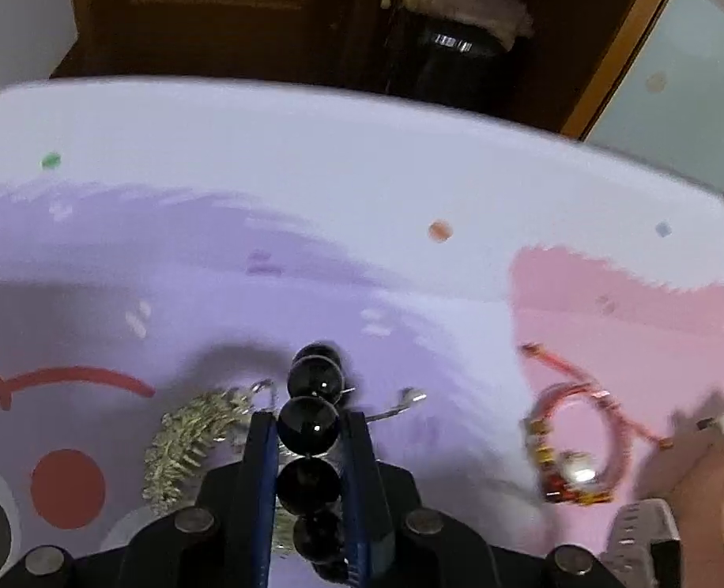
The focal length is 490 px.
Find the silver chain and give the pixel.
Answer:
(182, 442)

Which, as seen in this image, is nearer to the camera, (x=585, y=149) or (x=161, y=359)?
(x=161, y=359)

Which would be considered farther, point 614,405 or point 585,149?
point 585,149

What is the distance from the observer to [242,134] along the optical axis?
0.918 ft

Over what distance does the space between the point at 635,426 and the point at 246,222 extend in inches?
9.61

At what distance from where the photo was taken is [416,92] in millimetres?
1098

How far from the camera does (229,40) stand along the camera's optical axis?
1354 millimetres

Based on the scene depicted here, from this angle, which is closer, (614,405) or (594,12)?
(614,405)

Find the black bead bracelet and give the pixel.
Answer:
(313, 425)

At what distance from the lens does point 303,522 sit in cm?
11.3

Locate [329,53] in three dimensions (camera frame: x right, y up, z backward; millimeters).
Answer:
(-86, 773, -1430)

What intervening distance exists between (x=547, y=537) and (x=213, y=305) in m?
0.192

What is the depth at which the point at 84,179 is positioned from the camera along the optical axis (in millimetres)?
237

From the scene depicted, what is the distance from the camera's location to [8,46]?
0.838m

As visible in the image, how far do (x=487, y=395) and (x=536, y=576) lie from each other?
0.158 meters

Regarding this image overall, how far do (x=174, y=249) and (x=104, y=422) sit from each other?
9.3 cm

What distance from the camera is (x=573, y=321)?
0.265 m

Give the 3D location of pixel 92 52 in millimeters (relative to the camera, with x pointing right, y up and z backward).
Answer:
(-867, 820, -1293)

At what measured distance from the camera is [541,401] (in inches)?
9.14
